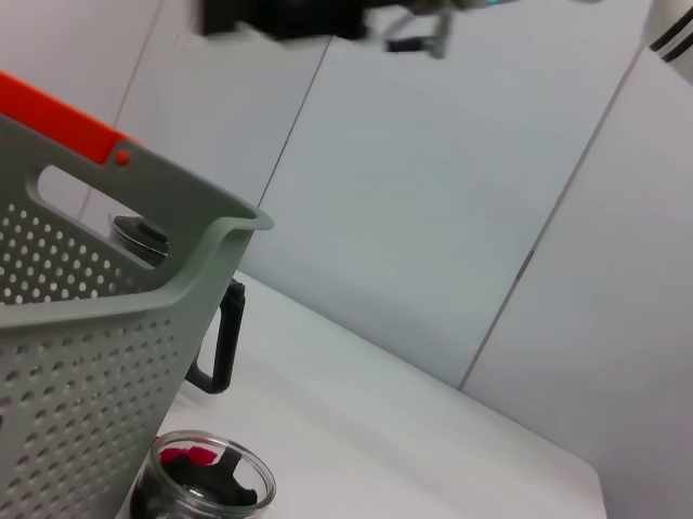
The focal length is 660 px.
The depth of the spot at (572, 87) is eight hundred thirty-five millimetres.
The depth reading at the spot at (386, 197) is nine hundred fifteen millimetres.
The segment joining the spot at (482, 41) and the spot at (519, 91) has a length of eighty-one millimetres.
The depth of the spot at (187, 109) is nine hundred eighty-eight millimetres.
